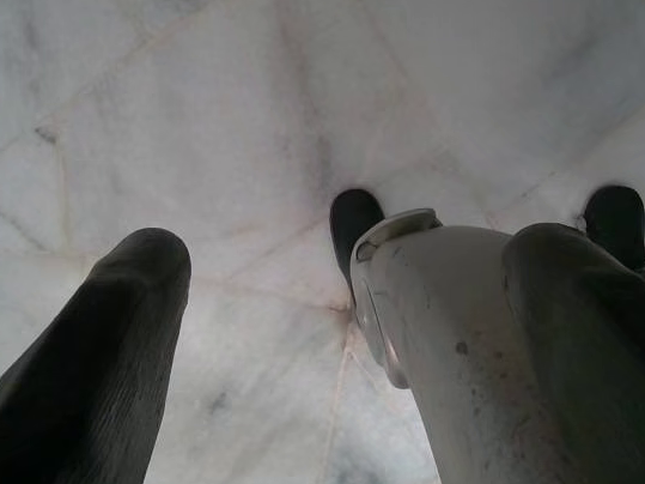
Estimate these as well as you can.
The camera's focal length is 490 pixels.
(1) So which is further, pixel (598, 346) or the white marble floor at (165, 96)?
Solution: white marble floor at (165, 96)
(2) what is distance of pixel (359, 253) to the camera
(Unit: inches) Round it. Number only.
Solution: 14
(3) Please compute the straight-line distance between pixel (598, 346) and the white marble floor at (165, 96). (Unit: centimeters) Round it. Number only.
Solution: 59
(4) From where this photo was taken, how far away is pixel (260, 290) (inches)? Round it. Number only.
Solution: 24
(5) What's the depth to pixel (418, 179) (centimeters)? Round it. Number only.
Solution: 58
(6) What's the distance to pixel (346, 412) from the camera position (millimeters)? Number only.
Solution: 627
